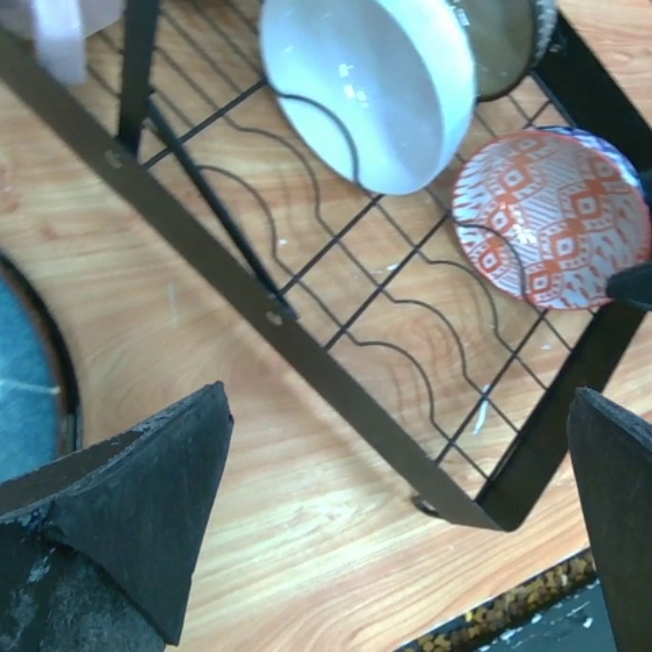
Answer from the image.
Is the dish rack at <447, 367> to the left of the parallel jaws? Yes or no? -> No
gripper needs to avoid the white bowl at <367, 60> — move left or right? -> Right
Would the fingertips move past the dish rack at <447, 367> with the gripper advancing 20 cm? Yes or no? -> Yes
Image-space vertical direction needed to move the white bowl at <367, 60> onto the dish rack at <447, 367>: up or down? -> Down
